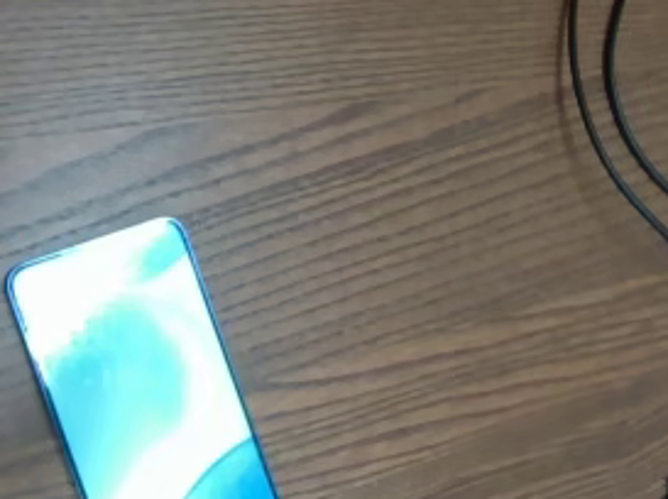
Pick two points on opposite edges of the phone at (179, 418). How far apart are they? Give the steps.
True size ≈ 7.3 cm
Opposite edges: (68, 456), (242, 397)
Size in pixels = sqrt((242 - 68)^2 + (456 - 397)^2) = 184 px
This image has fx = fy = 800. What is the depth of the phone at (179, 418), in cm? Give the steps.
Depth = focal length * true size / size in pixels = 800 * 7.3 / 184 = 31.7 cm
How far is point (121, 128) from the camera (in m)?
0.345
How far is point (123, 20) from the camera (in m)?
0.352
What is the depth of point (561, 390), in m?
0.420
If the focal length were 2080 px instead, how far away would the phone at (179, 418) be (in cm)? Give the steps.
Depth = focal length * true size / size in pixels = 2080 * 7.3 / 184 = 82.5 cm
